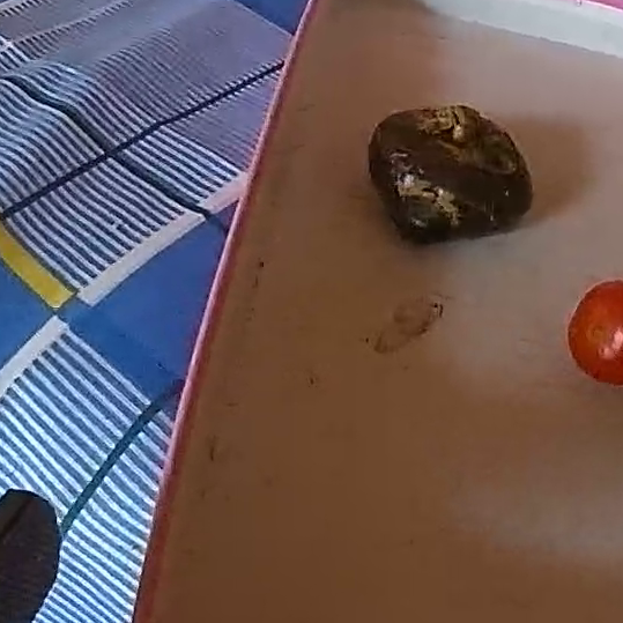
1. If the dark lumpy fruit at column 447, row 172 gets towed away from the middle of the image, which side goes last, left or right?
left
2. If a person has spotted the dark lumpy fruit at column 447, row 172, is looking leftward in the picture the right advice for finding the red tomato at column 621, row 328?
no
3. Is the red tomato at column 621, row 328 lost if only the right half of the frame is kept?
no
